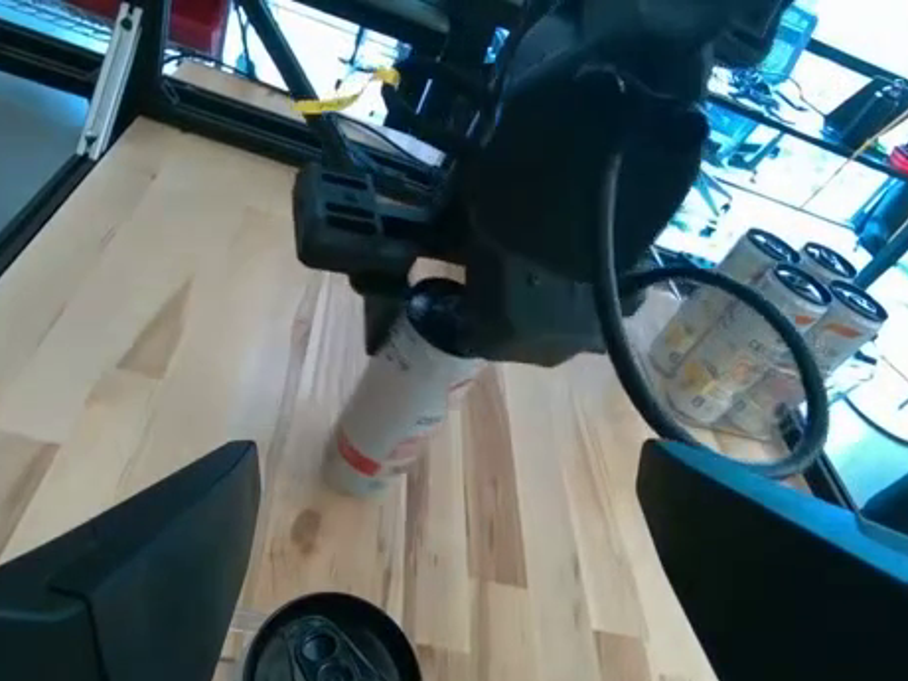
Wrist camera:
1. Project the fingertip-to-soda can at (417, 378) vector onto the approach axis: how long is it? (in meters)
0.218
